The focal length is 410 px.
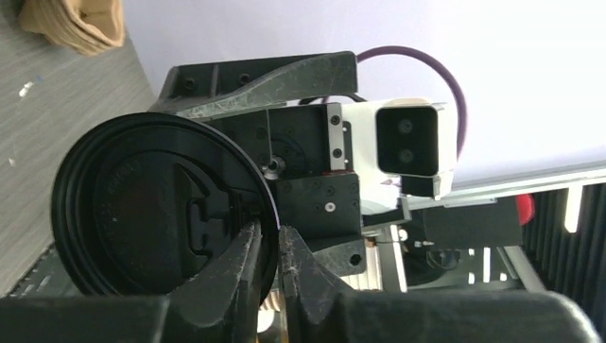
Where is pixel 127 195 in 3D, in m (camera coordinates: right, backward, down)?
(-0.071, -0.160, 0.010)

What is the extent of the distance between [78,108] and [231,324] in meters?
0.544

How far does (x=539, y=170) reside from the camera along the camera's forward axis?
2.820ft

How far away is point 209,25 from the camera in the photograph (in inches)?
27.87

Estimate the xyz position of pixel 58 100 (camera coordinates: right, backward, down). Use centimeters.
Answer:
(-30.1, -48.1, -8.7)

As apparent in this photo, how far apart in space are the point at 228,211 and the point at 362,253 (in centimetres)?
11.3

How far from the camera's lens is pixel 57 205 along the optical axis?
6.08 inches

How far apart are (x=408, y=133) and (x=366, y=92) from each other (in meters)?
0.561

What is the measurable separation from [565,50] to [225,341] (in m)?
0.848

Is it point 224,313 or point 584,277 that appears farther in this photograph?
point 584,277

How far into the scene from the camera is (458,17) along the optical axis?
0.703 m

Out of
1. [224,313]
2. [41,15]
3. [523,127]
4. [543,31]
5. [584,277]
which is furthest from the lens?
[584,277]

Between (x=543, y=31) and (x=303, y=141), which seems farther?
(x=543, y=31)

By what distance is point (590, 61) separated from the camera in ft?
2.437

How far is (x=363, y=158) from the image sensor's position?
10.48 inches

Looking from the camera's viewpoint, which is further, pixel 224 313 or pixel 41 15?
pixel 41 15

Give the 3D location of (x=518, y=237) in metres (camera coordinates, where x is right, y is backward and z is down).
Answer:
(0.512, -1.003, 0.158)

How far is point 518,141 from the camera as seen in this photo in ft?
2.708

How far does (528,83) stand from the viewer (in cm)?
76.3

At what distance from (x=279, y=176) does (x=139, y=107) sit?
510 millimetres

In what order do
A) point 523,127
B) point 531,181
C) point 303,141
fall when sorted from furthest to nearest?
point 531,181
point 523,127
point 303,141

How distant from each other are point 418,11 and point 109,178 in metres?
0.660

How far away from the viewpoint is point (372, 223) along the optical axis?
55.3 centimetres
